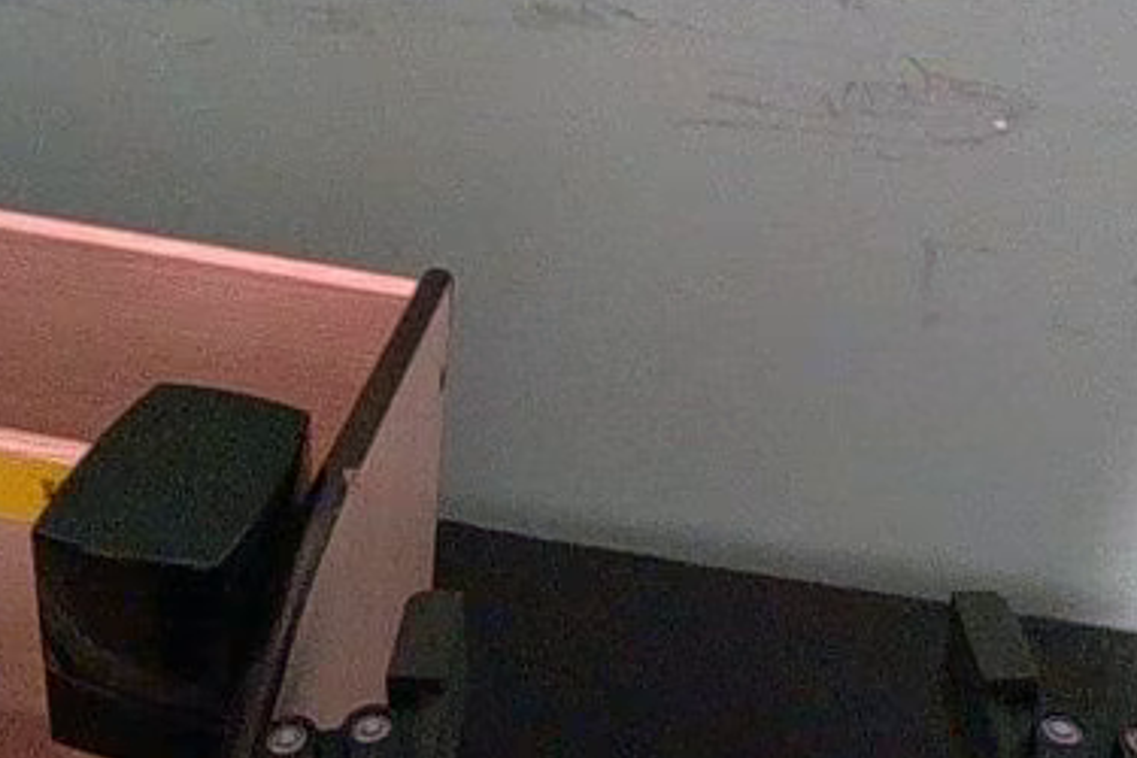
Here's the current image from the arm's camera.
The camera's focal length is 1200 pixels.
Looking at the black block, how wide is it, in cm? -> 3.4 cm.
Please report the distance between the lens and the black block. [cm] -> 15.3 cm.
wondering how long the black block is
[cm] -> 5.3 cm.
